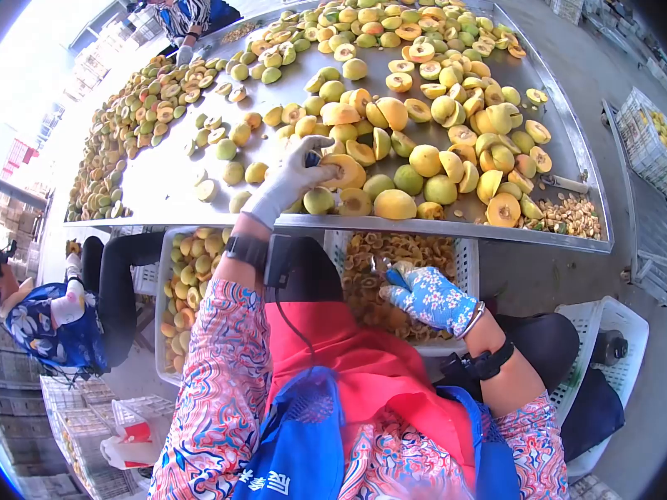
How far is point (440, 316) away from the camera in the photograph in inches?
11.39

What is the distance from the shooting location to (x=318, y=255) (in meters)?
0.55

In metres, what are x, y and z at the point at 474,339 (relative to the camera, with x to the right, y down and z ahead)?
(0.176, 0.111, 0.270)

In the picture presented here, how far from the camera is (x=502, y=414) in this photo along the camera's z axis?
0.23 metres

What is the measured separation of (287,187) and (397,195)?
0.558 ft

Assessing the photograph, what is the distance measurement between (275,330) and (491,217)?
0.44 metres

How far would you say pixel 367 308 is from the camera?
63.1cm

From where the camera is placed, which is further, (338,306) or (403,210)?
(338,306)

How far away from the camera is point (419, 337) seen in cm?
56.9

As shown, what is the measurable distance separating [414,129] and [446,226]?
0.838 feet

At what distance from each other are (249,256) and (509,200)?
426 mm

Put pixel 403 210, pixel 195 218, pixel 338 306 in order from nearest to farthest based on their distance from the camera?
pixel 403 210, pixel 338 306, pixel 195 218

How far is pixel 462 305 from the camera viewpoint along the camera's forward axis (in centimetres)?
28.3

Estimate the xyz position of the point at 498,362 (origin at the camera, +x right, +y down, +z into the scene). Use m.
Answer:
(0.205, 0.138, 0.246)

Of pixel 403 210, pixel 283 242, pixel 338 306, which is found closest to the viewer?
pixel 283 242

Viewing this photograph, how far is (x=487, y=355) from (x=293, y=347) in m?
0.32

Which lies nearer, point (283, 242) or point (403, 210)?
point (283, 242)

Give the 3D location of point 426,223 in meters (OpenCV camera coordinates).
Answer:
(0.141, -0.040, 0.371)

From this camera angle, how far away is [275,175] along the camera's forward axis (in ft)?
1.16

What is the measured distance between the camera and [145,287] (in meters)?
0.83

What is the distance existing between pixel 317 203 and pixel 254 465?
0.39m

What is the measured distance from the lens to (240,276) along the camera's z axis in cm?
31.6
